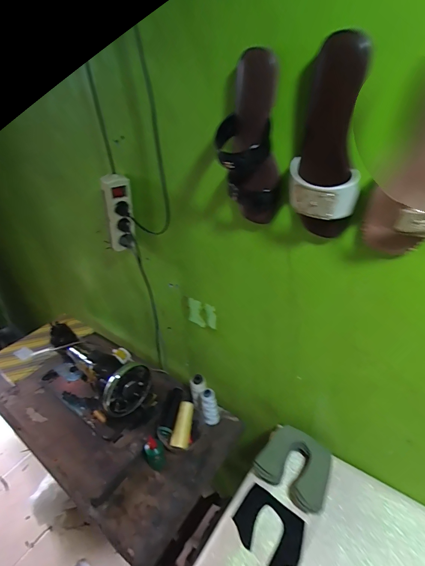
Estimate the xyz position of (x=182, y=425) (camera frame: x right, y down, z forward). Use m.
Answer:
(-0.075, 0.362, 0.804)

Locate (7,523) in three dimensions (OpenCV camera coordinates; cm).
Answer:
(-85.1, 100.2, 132.1)

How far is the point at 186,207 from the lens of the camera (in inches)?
24.69

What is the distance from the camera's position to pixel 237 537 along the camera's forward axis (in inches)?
25.81

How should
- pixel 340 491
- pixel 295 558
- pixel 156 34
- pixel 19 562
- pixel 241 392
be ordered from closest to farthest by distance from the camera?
pixel 156 34 < pixel 295 558 < pixel 340 491 < pixel 241 392 < pixel 19 562

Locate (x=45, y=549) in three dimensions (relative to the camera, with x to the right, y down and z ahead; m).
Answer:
(-0.658, 1.052, 1.253)

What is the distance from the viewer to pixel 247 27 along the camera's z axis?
0.483 metres

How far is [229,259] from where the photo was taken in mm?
685

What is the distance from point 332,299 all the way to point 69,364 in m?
0.843

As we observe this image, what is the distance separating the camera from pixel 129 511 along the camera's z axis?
70.3 centimetres

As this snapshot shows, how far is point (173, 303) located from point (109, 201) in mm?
315

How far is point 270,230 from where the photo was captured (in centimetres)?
56.0

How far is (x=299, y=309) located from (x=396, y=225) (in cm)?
28.7

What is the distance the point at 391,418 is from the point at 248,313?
1.158ft

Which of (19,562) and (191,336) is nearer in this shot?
(191,336)

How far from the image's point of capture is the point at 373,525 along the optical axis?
25.47 inches

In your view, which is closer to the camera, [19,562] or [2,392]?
[2,392]

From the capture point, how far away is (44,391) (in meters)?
0.971

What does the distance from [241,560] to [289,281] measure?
549mm

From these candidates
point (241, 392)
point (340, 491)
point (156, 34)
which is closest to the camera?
point (156, 34)

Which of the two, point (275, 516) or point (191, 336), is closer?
point (275, 516)

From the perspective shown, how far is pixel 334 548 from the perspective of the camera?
628 millimetres

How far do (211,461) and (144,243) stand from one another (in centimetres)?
56.4
